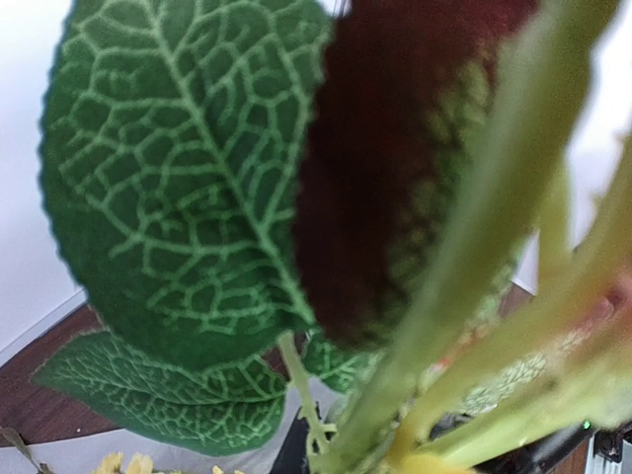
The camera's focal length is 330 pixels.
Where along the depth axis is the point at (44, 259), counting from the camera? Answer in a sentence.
The distance between the camera and the point at (44, 259) comes out to 12.0 inches.
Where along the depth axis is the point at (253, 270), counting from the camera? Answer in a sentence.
The distance between the camera and the point at (253, 270) comes out to 3.2 inches.
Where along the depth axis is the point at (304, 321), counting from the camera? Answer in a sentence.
The distance between the camera and the point at (304, 321) comes out to 3.4 inches.
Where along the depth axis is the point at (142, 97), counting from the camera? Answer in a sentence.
The distance between the camera and the point at (142, 97) comes out to 2.3 inches.
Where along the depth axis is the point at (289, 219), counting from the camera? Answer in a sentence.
The distance between the camera and the point at (289, 219) comes out to 3.0 inches.
